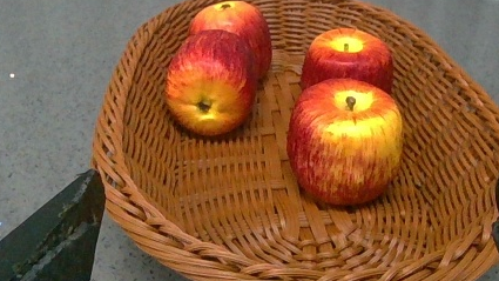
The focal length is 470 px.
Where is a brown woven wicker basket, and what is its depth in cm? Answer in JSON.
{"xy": [217, 209], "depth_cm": 27.6}
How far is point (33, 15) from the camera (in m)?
0.552
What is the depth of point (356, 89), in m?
0.278
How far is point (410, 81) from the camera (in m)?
0.361
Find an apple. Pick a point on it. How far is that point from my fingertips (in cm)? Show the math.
Where the fingertips would meet: pixel (290, 177), depth ≈ 10.2 cm
Apple: pixel (345, 136), depth ≈ 25.3 cm
Forward = object depth − fingertip depth = 25.3 − 10.2 = 15.1 cm
Right of the fingertips ≈ 4.3 cm
Down from the fingertips ≈ 1.0 cm
Straight-line distance = √(forward² + right² + down²) = √(15.1² + 4.3² + 1.0²) = 15.7 cm
